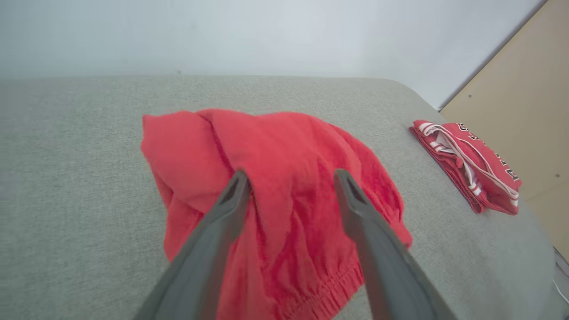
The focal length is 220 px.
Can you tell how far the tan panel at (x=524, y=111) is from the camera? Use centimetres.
88.5
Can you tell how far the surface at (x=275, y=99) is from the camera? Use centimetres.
31.5
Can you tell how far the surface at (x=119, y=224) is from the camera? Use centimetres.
15.1
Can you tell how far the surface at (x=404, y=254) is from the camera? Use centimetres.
6.4
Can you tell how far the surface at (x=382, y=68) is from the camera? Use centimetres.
70.4
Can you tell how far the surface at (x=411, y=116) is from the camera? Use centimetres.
43.0
